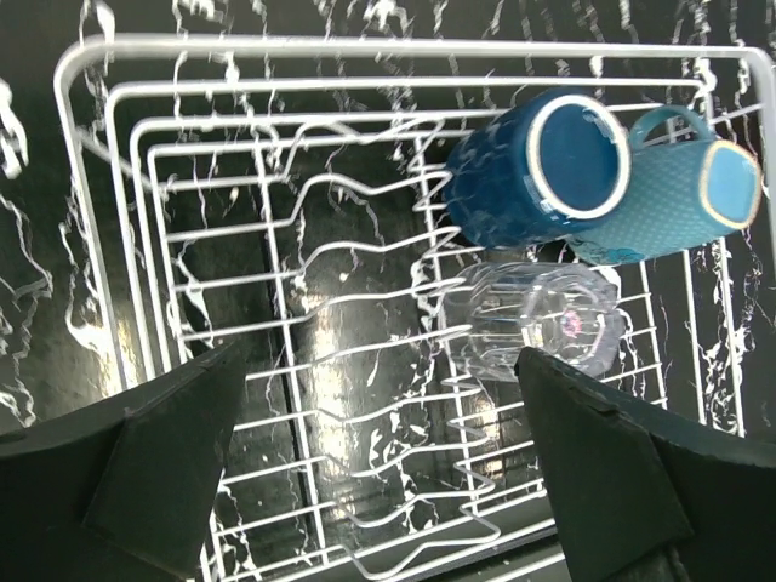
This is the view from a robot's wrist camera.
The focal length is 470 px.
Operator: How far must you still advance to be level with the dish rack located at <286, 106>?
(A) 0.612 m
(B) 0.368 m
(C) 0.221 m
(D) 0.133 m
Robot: (C) 0.221 m
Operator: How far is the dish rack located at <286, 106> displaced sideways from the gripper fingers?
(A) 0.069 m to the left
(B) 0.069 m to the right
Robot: (A) 0.069 m to the left
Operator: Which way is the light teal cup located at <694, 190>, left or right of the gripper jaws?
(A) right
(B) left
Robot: (A) right
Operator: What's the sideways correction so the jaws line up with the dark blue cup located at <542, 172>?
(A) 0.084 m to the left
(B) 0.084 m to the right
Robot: (B) 0.084 m to the right
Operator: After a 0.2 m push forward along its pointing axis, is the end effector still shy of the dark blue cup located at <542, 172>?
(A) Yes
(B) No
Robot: (B) No
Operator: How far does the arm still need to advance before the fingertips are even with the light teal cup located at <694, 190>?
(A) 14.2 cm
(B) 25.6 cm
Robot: (A) 14.2 cm
